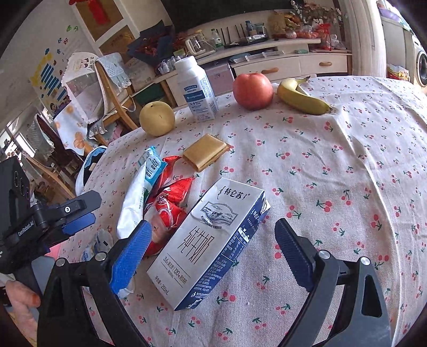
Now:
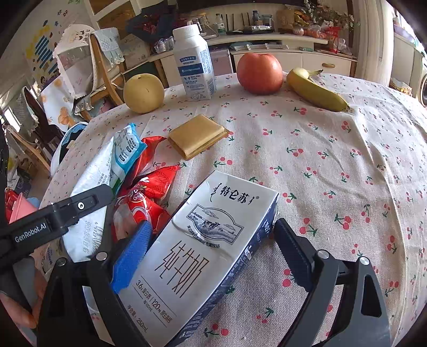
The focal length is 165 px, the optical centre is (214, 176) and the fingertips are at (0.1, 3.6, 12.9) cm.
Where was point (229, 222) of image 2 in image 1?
[228, 212]
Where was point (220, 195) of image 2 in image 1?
[224, 194]
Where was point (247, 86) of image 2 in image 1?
[243, 104]
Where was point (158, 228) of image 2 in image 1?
[178, 223]
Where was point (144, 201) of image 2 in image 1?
[167, 204]
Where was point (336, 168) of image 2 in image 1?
[318, 164]
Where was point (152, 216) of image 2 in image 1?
[173, 215]
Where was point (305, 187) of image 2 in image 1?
[290, 182]
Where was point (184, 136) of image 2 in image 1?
[195, 153]
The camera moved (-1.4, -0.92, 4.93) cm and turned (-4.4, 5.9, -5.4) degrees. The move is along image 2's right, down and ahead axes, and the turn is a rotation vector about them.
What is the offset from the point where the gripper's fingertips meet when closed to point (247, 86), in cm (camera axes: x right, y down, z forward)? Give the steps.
In image 1: (243, 104)
Lens distortion: too large to triangulate
Depth by eye ≈ 23.4 cm
Right of the camera ≈ 5.3 cm
Down from the camera ≈ -14.5 cm
From the fingertips = (right, down, depth) - fingertips = (5.3, -14.5, 23.4) - (0.1, 3.6, 12.9) = (5.2, -18.1, 10.5) cm
Between the fingers? no
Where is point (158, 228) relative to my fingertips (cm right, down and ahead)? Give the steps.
In image 1: (178, 223)
Lens distortion: too large to triangulate
Depth by eye ≈ 12.0 cm
Right of the camera ≈ -4.4 cm
Down from the camera ≈ 4.1 cm
From the fingertips = (right, down, depth) - fingertips = (-4.4, 4.1, 12.0) - (0.1, 3.6, 12.9) = (-4.5, 0.5, -0.9) cm
Between the fingers? maybe
